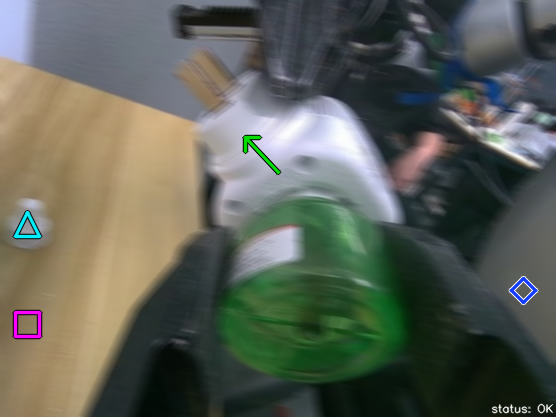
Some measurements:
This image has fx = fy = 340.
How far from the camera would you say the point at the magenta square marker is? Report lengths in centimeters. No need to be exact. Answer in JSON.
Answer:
{"value_cm": 24}
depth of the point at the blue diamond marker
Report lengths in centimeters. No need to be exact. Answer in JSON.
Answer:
{"value_cm": 21}
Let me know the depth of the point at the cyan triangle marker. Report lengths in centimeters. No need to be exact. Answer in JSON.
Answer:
{"value_cm": 27}
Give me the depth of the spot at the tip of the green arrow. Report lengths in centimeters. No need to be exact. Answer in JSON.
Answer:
{"value_cm": 10}
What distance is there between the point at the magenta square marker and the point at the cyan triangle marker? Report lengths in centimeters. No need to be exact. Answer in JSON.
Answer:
{"value_cm": 8}
